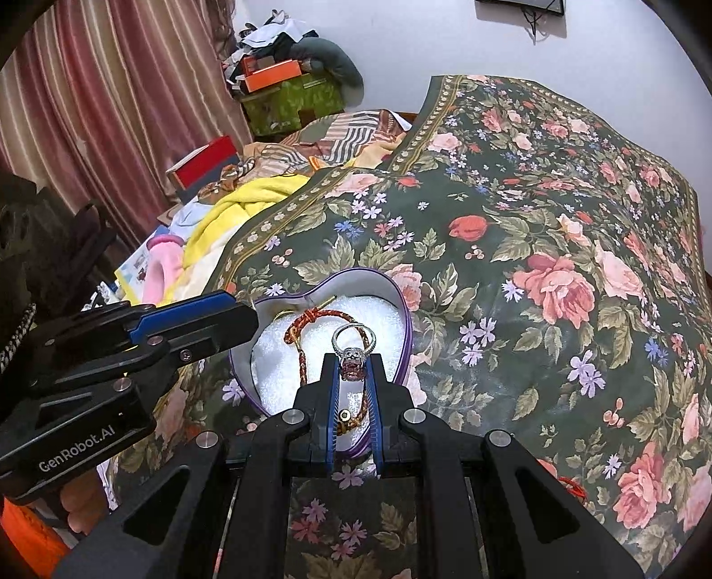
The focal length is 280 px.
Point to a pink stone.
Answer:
[351,352]

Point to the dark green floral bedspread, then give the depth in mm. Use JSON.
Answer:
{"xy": [557, 232], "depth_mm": 166}

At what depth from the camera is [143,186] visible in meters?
1.109

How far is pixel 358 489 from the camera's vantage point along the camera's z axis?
0.375ft

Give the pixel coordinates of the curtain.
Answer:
[109, 96]

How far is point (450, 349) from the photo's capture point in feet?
0.502

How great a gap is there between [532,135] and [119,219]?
1797 mm

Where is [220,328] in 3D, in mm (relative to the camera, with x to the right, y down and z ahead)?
(-55, 16, 103)

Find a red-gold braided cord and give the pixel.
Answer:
(329, 319)

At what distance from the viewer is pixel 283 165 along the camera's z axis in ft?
2.220

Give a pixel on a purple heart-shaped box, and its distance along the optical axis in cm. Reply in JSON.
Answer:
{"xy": [403, 312], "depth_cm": 14.0}

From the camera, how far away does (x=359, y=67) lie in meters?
1.195

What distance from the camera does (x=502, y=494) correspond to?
0.145 feet

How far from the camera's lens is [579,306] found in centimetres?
12.8

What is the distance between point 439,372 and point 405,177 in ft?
0.606

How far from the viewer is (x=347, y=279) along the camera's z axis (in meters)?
0.157

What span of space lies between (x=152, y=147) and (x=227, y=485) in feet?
5.687

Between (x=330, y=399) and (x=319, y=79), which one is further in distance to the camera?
(x=319, y=79)

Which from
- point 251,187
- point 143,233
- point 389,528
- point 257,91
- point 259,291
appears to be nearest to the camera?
point 389,528

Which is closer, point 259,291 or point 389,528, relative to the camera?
point 389,528

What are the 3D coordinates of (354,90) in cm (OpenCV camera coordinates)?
(-0.1, -118.7, 134.6)

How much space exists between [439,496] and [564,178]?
452mm
